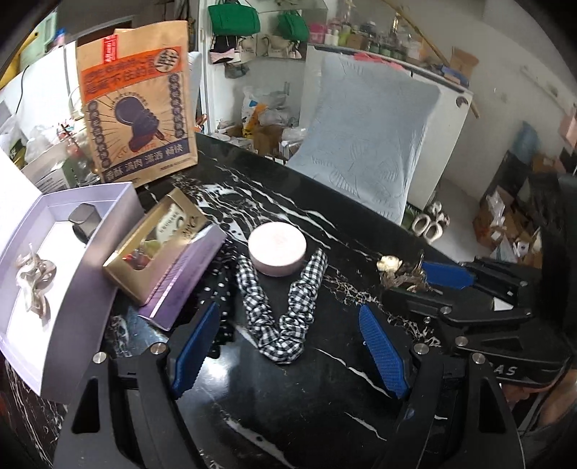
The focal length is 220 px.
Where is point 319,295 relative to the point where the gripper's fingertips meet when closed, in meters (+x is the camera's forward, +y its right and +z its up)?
(0.054, 0.027, -0.009)

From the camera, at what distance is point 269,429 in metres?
0.111

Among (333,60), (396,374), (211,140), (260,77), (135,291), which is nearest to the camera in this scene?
(396,374)

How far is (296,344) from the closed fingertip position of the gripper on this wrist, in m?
0.034

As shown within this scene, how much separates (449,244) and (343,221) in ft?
5.017

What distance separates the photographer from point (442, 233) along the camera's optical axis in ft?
4.446

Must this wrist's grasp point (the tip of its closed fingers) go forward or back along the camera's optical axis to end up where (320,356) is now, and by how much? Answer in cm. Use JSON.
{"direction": "forward", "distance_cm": 1.9}

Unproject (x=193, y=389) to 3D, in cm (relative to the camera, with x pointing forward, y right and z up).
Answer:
(12.4, -6.8, -10.4)

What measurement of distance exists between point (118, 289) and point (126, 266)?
2.38 inches

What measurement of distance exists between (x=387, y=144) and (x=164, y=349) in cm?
77.3

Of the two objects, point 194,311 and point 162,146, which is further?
point 162,146

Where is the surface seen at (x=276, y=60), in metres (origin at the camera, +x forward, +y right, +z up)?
(1.627, -0.110, 1.808)

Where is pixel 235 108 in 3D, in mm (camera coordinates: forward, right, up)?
(1860, -515, 1345)

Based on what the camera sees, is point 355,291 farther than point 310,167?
No

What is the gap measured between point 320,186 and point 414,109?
0.582m

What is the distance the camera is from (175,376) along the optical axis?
0.198 feet

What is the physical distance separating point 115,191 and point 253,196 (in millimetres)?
171

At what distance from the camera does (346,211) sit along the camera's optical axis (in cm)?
26.1

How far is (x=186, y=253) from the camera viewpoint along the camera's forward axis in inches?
6.42

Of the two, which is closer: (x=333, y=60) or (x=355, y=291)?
(x=355, y=291)

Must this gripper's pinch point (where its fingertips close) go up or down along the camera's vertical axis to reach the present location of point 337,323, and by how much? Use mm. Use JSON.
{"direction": "down", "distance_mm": 30}

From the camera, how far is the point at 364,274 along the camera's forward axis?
202 mm

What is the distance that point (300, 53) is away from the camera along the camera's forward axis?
1.758 m

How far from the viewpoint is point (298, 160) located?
0.781 metres

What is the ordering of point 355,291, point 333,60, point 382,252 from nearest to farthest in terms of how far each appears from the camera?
point 355,291
point 382,252
point 333,60

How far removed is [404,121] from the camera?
0.577 meters

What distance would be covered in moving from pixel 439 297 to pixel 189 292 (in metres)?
0.162
